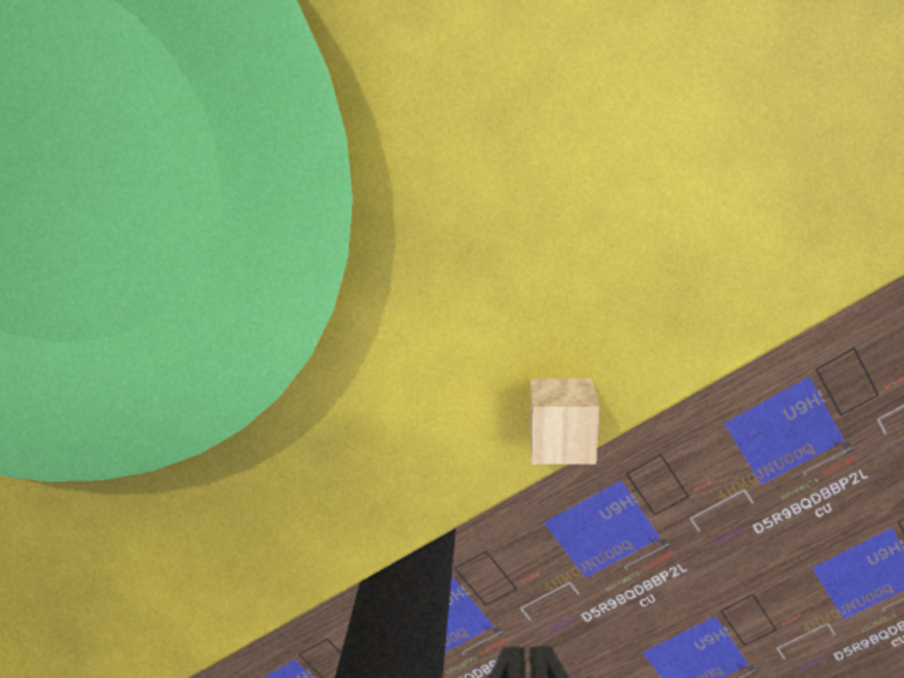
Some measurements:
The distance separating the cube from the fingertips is 4.6 inches.
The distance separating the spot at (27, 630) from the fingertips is 10.8 inches.
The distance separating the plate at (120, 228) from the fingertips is 7.7 inches.
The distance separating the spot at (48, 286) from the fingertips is 8.3 inches.
